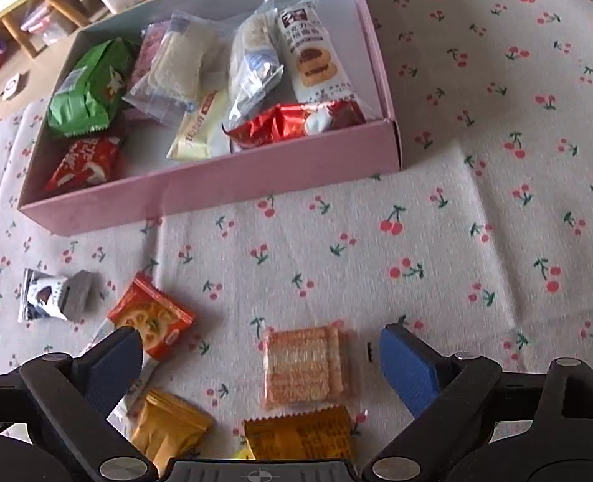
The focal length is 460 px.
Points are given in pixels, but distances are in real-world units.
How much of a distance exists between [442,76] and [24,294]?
317 mm

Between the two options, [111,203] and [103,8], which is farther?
[103,8]

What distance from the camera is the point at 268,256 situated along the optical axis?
0.845 feet

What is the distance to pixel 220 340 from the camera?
0.801 feet

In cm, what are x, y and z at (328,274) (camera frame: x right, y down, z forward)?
(1.7, 1.7, 24.3)

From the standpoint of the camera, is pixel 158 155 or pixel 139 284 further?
pixel 158 155

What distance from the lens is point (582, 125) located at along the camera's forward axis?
229mm

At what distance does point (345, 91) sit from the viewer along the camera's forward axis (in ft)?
0.85

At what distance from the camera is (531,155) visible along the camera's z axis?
23.4 cm

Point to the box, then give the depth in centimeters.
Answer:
[229,190], 26.8 centimeters

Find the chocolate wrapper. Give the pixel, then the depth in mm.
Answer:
(55, 290), 272 mm

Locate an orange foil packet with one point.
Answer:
[301,433]

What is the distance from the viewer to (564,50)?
0.25 metres

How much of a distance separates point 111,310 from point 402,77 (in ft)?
0.76

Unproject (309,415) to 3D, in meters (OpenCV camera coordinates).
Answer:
(0.006, 0.076, 0.192)

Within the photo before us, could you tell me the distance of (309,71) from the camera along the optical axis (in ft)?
0.89

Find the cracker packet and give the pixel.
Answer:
(151,318)

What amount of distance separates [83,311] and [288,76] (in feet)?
0.66

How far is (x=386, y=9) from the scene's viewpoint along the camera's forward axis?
315 millimetres

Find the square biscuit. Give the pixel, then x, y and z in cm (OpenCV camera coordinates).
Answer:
[307,365], at (0.5, 5.6, 20.5)

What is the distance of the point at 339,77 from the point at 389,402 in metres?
0.18

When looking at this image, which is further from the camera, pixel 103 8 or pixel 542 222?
pixel 103 8
